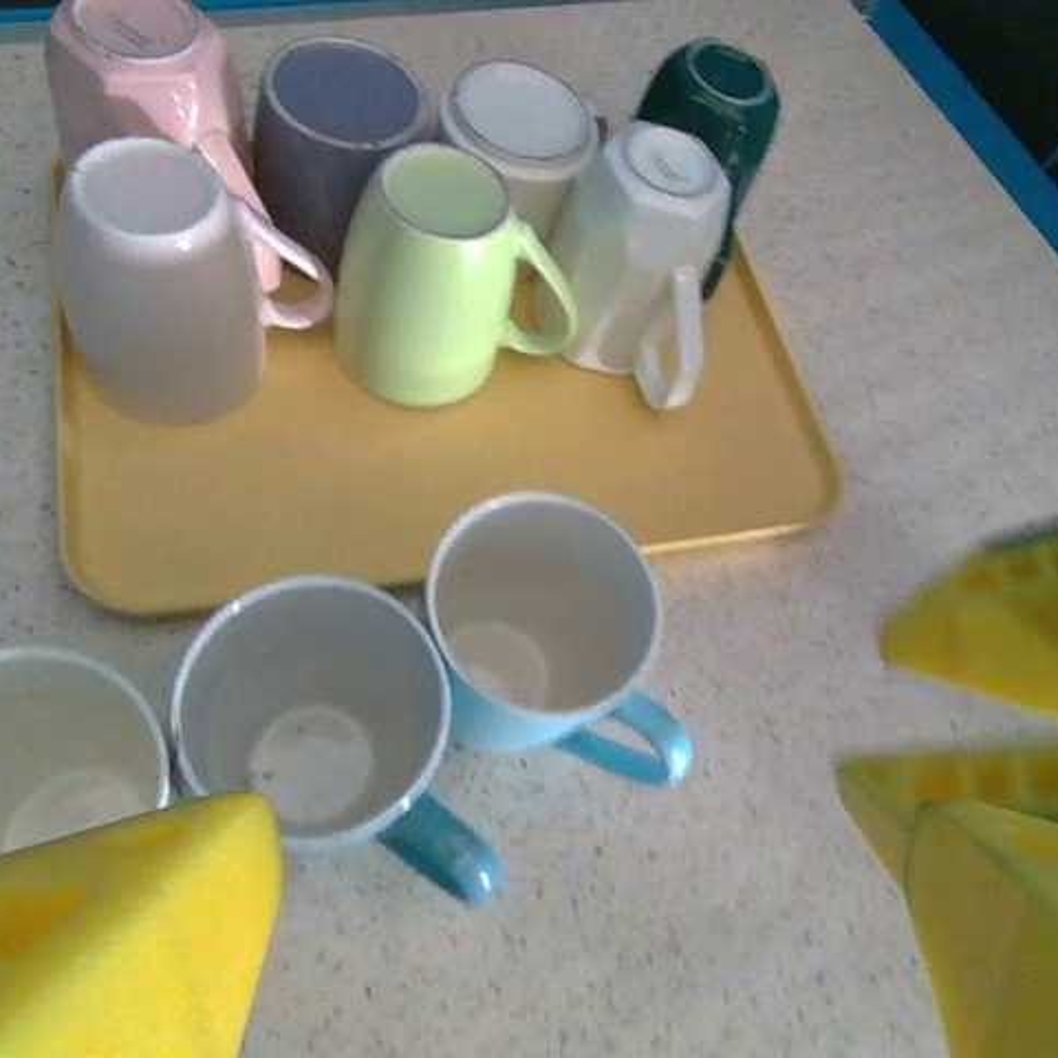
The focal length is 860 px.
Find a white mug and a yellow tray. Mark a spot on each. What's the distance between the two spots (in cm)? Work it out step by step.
White mug: at (166, 303), depth: about 32.9 cm
Yellow tray: at (322, 479), depth: about 39.9 cm
Gap across the image: about 7.6 cm
Depth gap = 39.9 - 32.9 = 7.0 cm
Distance = sqrt(gap across the image^2 + depth gap^2) = sqrt(7.6^2 + 7.0^2) = 10.3 cm
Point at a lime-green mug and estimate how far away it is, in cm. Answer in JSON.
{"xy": [435, 243], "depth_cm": 34.8}
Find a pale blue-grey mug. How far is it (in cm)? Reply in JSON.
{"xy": [543, 594], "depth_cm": 35.6}
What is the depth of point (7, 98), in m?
0.445
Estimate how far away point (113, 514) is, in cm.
36.3
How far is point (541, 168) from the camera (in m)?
0.419
